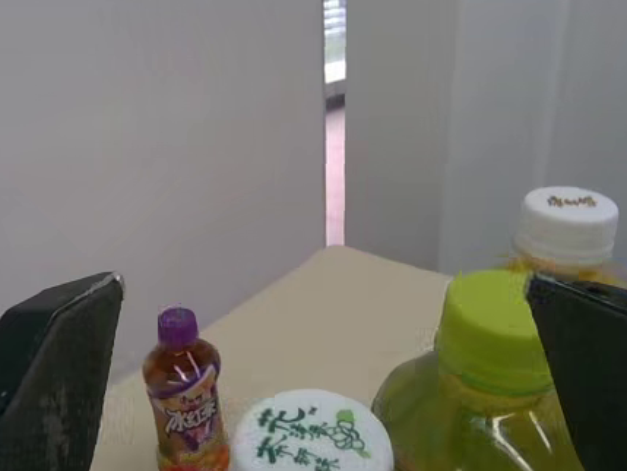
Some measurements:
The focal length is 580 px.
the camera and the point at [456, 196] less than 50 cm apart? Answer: no
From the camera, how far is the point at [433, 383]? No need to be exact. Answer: approximately 15 cm
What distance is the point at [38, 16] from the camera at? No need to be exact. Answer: approximately 56 cm
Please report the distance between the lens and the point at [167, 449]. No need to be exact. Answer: approximately 44 cm
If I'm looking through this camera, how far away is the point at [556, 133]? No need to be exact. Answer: approximately 99 cm
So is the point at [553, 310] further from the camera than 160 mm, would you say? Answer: no
